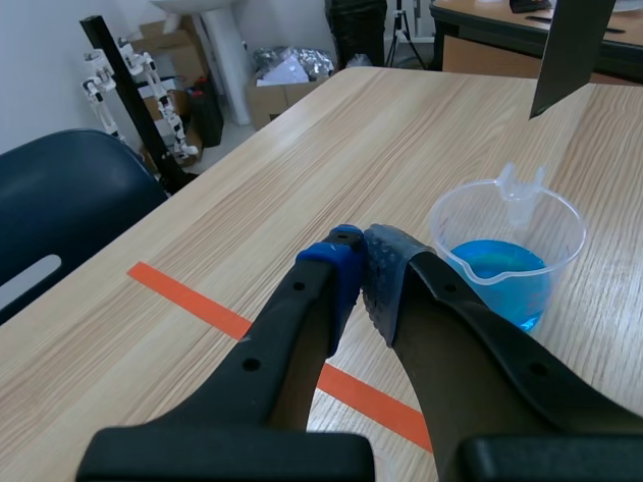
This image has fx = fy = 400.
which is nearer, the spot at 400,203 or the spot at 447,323 the spot at 447,323
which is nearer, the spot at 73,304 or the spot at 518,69 the spot at 73,304
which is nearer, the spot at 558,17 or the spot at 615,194 the spot at 558,17
